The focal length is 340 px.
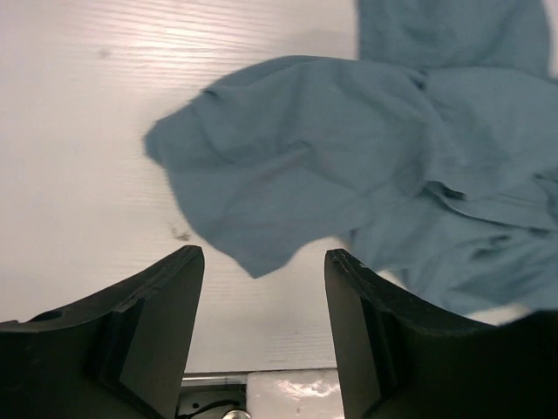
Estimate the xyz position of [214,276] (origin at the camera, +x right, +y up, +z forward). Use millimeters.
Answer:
(-56, -56, 315)

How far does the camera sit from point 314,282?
0.329 m

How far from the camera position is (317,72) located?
26.0cm

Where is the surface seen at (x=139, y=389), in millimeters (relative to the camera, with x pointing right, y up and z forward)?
(-33, -42, 82)

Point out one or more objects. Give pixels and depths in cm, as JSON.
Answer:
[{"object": "t-shirt", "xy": [349, 167], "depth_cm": 29.0}]

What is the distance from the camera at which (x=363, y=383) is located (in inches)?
3.38

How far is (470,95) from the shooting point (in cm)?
30.1

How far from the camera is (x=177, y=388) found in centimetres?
11.3

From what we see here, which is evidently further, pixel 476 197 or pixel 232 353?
pixel 232 353

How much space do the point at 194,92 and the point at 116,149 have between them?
3.20 inches

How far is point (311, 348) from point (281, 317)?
0.048 m

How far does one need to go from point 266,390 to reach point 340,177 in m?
0.227

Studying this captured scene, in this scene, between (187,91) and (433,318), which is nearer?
(433,318)

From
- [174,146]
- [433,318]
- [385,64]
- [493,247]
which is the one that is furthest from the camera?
[493,247]

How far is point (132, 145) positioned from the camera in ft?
0.932

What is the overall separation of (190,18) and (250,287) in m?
0.236

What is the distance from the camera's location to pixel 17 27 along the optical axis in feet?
0.843

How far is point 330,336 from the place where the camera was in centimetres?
34.3
